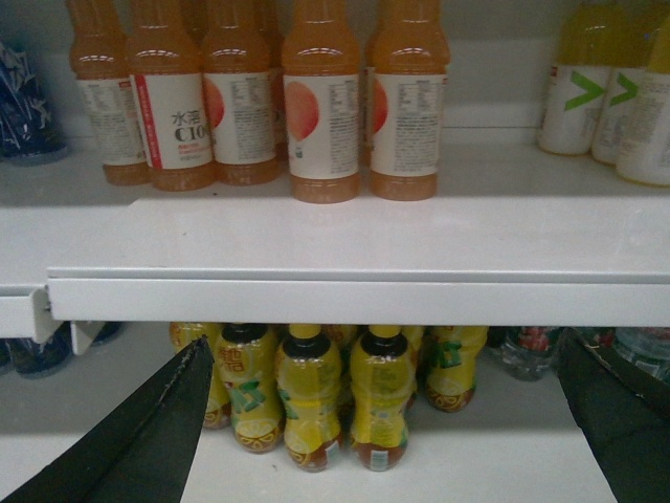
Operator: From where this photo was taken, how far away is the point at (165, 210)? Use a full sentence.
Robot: From the viewpoint of this photo, the point at (165, 210) is 368 mm away.
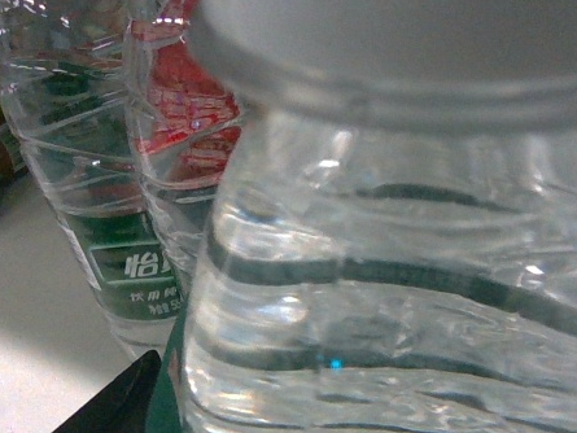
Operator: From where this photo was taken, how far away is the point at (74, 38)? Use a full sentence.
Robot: From the viewpoint of this photo, the point at (74, 38) is 152 mm away.
